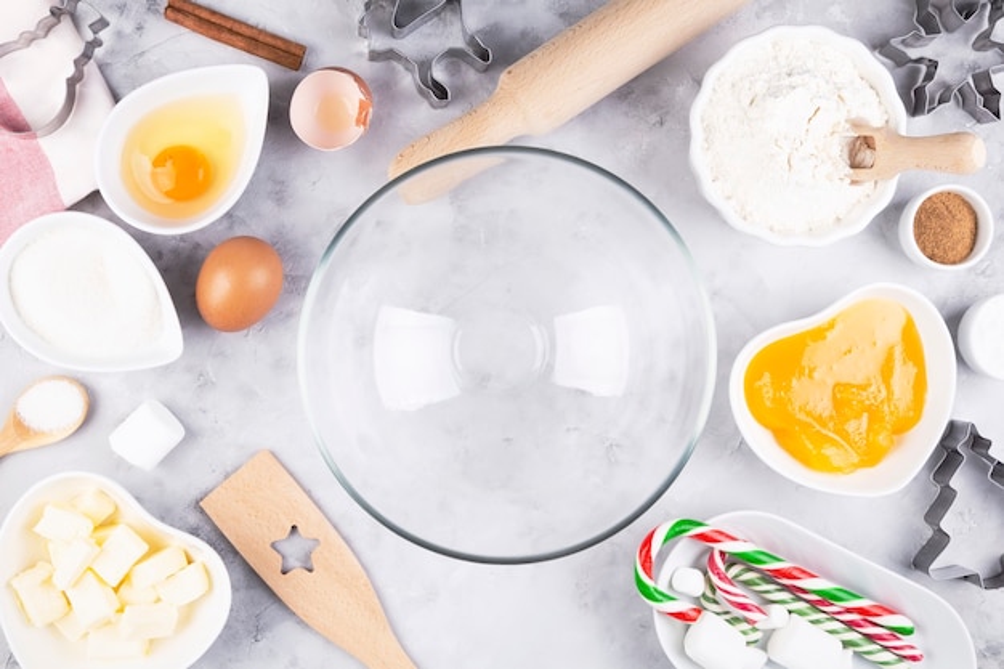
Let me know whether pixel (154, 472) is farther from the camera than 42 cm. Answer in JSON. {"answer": true}
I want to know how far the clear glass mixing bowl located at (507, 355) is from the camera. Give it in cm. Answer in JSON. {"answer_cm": 91.9}
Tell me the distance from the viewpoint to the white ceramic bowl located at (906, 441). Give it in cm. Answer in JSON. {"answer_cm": 100.3}
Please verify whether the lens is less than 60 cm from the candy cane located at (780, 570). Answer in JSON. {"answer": false}
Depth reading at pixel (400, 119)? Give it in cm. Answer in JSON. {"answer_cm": 103.4}
